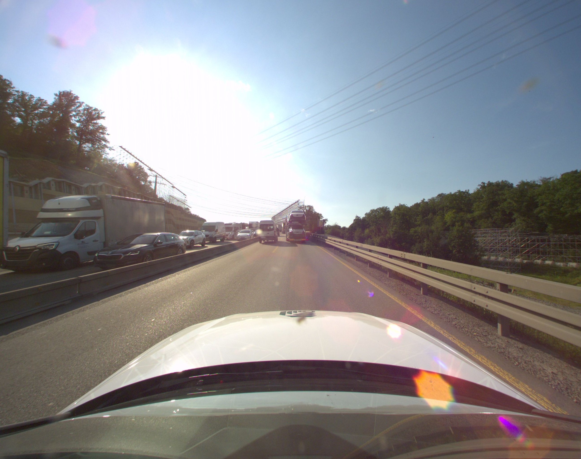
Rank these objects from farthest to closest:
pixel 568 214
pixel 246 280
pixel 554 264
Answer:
pixel 568 214 → pixel 554 264 → pixel 246 280

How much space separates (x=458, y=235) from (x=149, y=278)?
7702 cm

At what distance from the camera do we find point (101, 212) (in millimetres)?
10254

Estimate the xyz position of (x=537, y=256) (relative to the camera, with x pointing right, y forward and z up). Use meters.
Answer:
(85.19, 76.26, -9.68)

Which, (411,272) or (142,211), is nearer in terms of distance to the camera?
(411,272)

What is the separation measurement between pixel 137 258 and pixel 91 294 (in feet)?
12.5

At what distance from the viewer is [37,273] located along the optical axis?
8173mm

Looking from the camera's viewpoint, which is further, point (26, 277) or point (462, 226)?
point (462, 226)

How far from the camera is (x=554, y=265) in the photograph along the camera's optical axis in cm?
6290

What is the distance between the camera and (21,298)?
3932mm

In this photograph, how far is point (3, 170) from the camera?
260 inches

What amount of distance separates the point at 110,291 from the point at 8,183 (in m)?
5.31

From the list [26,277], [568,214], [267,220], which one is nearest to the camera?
[26,277]

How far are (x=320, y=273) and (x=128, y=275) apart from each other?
19.3ft

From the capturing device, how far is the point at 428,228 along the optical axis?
252 feet

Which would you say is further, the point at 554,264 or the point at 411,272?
the point at 554,264

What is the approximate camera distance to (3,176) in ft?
21.7

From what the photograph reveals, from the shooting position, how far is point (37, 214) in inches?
362

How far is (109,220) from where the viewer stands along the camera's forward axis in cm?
1060

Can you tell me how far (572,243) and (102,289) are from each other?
119774 millimetres

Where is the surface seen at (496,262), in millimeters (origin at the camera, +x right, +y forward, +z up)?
(70701, 75994, -11798)

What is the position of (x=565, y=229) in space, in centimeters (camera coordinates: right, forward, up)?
(9236, 7421, -50)

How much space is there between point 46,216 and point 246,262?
849cm
